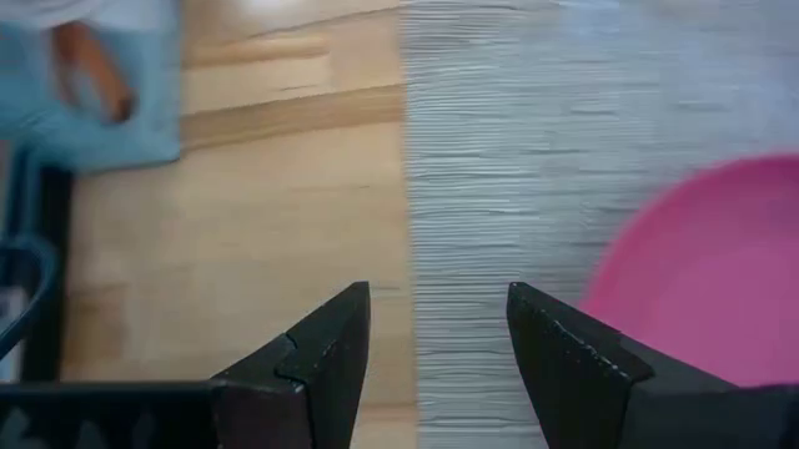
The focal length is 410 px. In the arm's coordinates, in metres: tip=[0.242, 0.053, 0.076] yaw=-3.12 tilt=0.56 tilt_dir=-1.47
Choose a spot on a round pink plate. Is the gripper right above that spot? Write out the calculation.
Round pink plate: at (694, 288)
Going straight down, the gripper lands at: (434, 305)
Gap right in the picture ~ 0.119 m
Gap up in the picture ~ 0.006 m
Picture right, in the arm's axes = (cos(yaw), sin(yaw)) = (cos(-3.12), sin(-3.12)) = (-1.000, -0.022)
Picture up, in the arm's axes = (-sin(yaw), cos(yaw)) = (0.022, -1.000)
Move = gap right * picture right + gap up * picture up = 0.119 * (-1.000, -0.022) + 0.006 * (0.022, -1.000) = (-0.119, -0.009) m
New position = tip + move = (0.242, 0.053) + (-0.119, -0.009) = (0.123, 0.044) m
Length of the move = sqrt((-0.119)**2 + (-0.009)**2) = 0.119 m
Lined up (within 0.02 m)? 0.119 >= 0.02, so no
